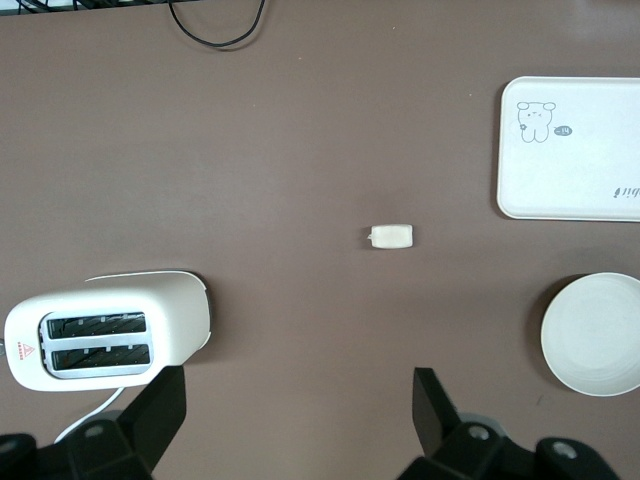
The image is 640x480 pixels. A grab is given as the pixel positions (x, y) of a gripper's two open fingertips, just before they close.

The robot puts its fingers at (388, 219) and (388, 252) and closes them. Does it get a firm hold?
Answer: Yes

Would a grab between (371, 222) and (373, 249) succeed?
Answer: Yes

